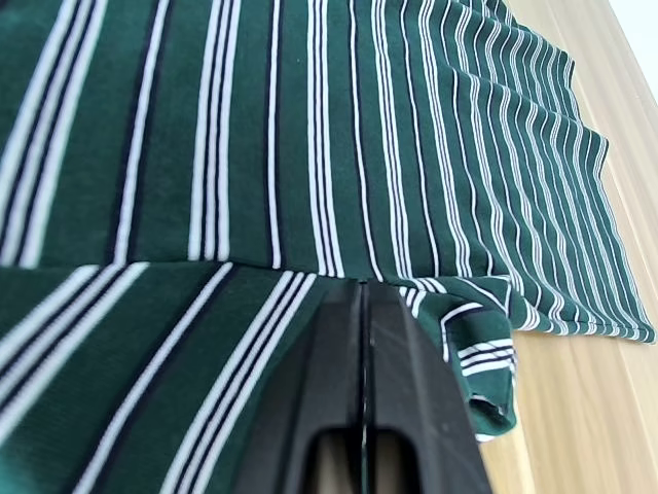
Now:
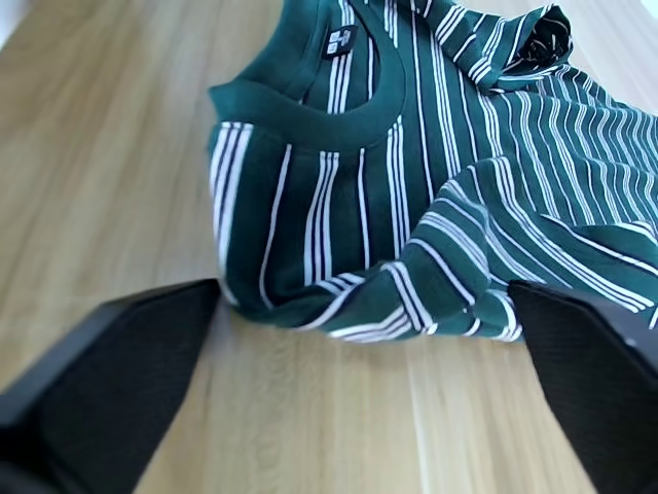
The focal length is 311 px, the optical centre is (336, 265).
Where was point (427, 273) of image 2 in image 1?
moved
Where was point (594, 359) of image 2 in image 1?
on the gripper
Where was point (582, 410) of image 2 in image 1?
on the gripper
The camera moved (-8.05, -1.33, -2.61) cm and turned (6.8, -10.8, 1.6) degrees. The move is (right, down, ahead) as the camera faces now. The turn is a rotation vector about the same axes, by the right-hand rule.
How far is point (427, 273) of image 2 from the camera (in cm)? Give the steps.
In image 1: it moved, so can't triangulate
Estimated depth ≈ 10.7 cm
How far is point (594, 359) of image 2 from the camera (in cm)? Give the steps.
In image 1: it moves with the camera, so can't triangulate
Estimated depth ≈ 6.0 cm
